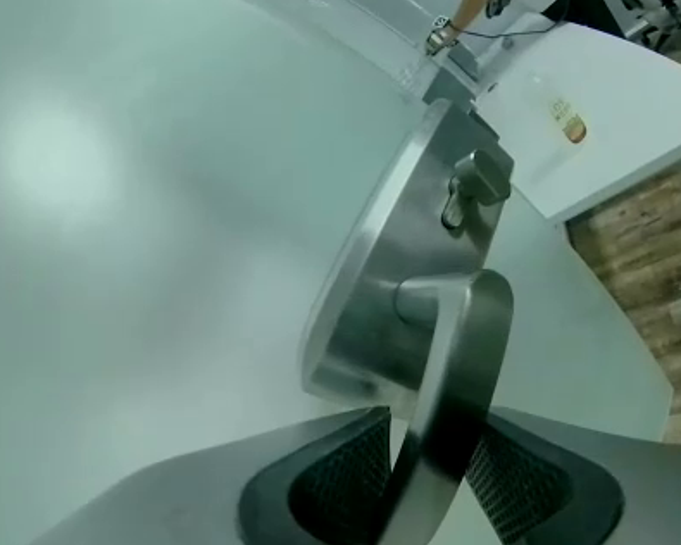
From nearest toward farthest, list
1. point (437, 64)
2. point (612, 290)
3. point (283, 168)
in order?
point (283, 168)
point (612, 290)
point (437, 64)

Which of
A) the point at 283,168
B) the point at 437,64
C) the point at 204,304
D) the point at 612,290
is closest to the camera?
the point at 204,304

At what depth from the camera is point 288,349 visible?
35.2cm

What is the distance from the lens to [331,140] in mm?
539

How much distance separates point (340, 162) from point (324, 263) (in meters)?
0.23

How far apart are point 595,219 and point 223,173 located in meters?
1.40

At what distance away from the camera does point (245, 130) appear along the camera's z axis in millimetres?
461

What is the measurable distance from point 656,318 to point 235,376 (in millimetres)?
1151

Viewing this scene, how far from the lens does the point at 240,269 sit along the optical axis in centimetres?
37.3

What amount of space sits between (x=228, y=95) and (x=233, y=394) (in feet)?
1.71

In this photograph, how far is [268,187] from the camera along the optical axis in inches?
16.95

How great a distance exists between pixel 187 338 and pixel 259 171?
0.913 ft

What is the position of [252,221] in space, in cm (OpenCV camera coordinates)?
(-13.4, -7.6, 40.3)

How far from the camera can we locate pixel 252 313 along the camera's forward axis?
35.7 centimetres

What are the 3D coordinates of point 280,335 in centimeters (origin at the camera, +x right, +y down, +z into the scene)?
(-8.3, 8.3, 35.6)

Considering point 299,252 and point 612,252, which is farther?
point 612,252

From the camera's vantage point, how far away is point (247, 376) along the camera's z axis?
1.057 ft

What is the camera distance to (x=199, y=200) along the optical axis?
38.4cm

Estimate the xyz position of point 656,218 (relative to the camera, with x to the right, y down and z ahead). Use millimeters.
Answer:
(1203, -243, 529)

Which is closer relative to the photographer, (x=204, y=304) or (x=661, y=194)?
(x=204, y=304)

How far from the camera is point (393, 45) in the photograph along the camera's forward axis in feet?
3.18

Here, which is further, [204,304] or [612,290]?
[612,290]

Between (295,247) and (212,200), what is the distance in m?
0.14
